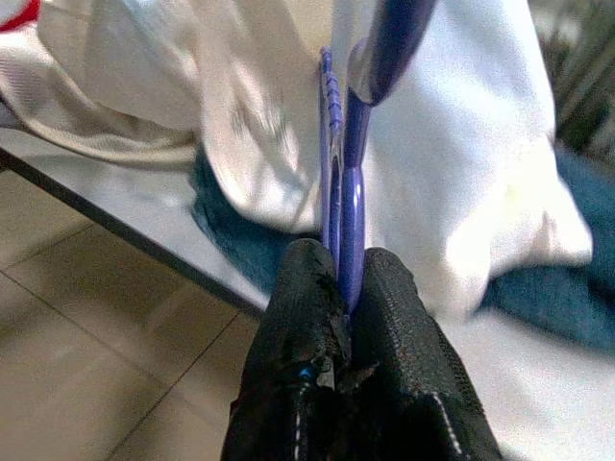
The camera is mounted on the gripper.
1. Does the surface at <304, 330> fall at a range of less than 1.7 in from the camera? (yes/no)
no
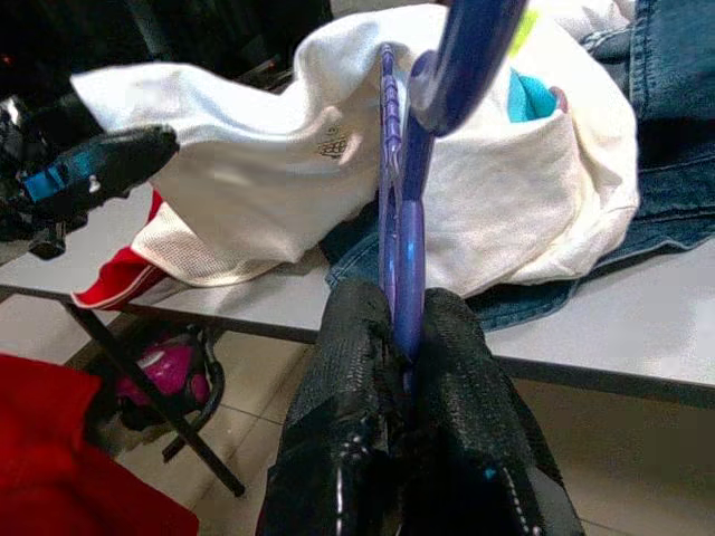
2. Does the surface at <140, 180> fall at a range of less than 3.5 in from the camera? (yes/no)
no
